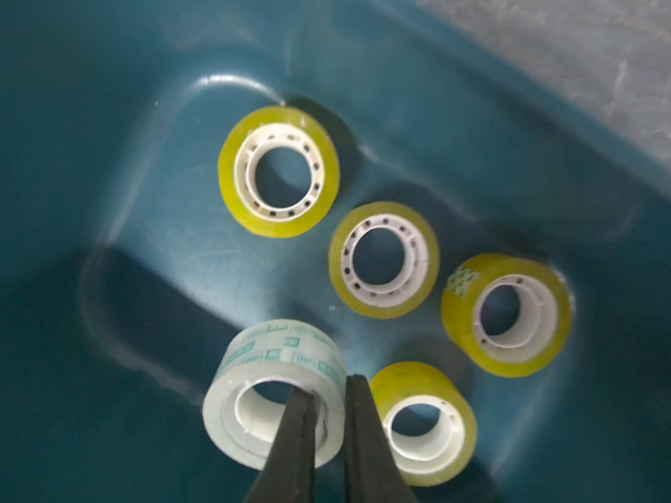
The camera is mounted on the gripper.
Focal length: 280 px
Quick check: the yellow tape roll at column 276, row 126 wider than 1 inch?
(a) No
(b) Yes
b
